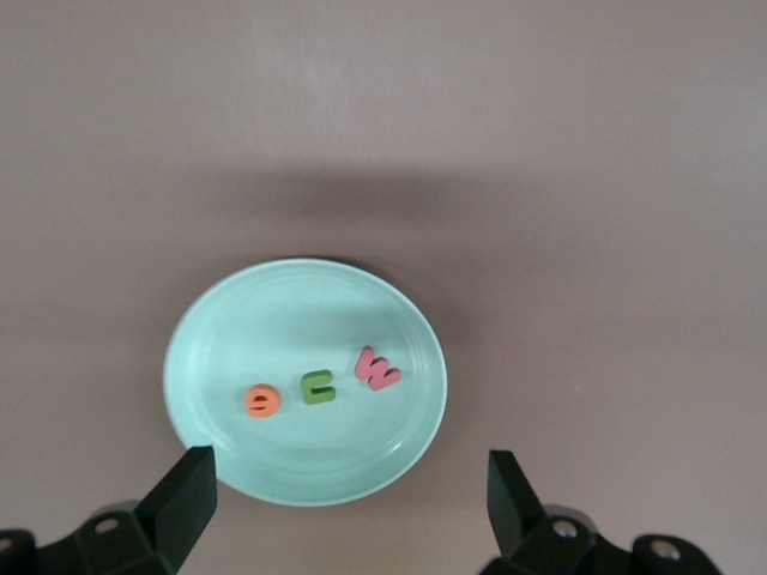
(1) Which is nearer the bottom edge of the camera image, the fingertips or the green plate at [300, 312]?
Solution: the fingertips
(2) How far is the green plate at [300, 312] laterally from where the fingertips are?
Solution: 2.0 inches left
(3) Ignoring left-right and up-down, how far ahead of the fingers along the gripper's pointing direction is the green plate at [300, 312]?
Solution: 6.9 inches
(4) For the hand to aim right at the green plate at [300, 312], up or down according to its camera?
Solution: up
